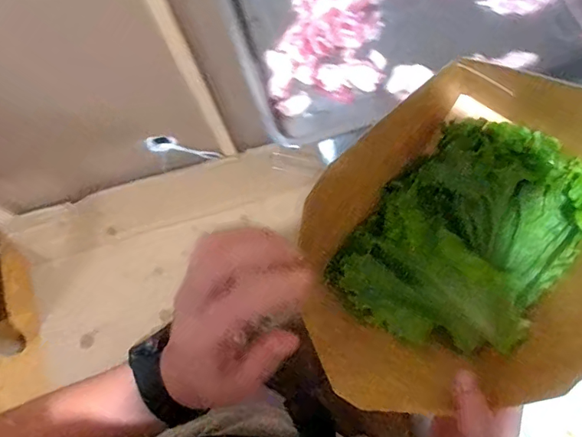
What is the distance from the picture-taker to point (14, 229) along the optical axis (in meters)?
1.371

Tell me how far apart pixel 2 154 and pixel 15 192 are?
0.108 m

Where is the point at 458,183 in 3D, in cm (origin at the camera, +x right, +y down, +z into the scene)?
(12.0, -2.5, 33.5)

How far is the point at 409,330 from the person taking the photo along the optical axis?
0.336 metres

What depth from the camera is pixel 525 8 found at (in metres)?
0.666

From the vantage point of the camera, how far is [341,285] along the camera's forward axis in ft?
1.108

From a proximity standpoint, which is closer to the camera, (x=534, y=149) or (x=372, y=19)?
(x=534, y=149)

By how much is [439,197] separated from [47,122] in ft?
3.915

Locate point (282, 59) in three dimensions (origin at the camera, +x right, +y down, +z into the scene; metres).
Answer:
(-0.005, -0.213, 0.665)

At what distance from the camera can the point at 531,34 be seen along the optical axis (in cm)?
66.9

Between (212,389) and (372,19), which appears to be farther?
(372,19)

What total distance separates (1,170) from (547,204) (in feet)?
4.289

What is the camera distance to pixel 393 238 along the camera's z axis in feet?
1.145

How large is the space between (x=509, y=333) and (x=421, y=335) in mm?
59

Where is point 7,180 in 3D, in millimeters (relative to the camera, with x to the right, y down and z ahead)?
(-701, -92, 1315)

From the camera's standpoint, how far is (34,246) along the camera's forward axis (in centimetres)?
140.1

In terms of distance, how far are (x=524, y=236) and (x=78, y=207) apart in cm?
129.6

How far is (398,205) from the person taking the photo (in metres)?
0.346

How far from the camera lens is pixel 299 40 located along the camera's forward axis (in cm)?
66.8

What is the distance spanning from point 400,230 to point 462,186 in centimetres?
5.4
